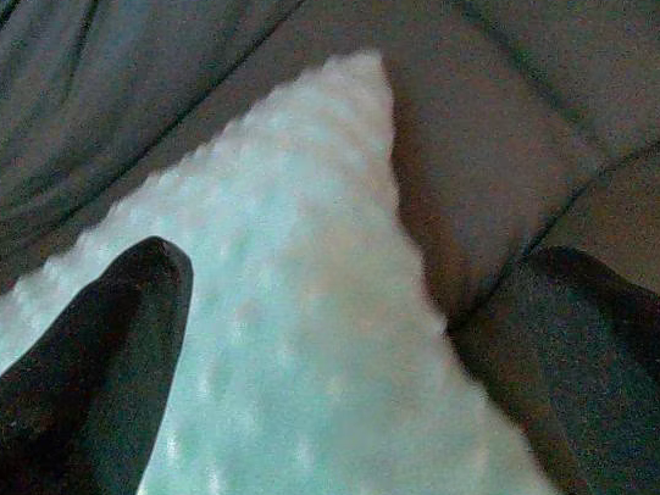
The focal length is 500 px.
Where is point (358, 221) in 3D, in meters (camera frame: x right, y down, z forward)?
(0.009, -0.009, 0.163)

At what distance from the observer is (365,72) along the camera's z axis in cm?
22.2

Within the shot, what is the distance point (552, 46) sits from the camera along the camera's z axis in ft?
0.77

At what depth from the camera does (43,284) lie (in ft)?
0.65

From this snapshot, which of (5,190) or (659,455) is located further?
(5,190)

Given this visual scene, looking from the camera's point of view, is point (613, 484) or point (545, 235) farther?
point (545, 235)

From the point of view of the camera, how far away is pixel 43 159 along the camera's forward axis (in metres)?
0.38

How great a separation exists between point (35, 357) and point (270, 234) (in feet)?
0.30

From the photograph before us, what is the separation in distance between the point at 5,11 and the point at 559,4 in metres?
0.35

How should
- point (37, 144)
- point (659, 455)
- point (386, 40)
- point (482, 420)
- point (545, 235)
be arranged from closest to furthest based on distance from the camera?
point (659, 455) < point (482, 420) < point (545, 235) < point (386, 40) < point (37, 144)

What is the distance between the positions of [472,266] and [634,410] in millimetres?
149

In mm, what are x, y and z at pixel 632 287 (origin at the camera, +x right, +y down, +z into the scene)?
(50, 7, 83)

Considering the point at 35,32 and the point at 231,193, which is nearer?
the point at 231,193

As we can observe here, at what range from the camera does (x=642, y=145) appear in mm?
206

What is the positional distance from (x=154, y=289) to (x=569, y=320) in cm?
7.0

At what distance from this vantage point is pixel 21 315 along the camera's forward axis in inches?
7.59

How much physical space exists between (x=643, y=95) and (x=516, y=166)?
0.185ft

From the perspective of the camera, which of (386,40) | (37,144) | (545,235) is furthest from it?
(37,144)

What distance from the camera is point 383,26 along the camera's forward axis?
0.29 meters

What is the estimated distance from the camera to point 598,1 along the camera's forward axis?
8.82 inches

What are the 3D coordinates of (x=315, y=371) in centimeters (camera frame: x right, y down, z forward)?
(-0.4, 3.2, 12.7)

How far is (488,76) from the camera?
0.807 ft

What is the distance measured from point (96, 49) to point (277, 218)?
279 millimetres
